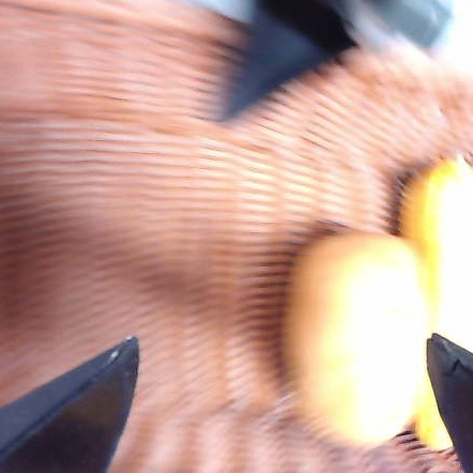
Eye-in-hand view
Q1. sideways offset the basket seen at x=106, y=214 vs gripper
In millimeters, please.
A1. Roughly 75 millimeters to the left.

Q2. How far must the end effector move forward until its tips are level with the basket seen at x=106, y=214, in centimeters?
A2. The basket seen at x=106, y=214 is 8.3 centimeters ahead.

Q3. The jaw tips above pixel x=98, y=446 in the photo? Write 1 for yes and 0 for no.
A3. 1.

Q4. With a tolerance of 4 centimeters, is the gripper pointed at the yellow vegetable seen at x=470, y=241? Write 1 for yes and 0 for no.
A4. 0

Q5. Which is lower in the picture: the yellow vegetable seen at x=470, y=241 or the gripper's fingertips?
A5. The gripper's fingertips are lower in the picture.

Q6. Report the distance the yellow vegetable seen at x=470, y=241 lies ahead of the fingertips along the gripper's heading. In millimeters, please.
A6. 99 millimeters ahead.

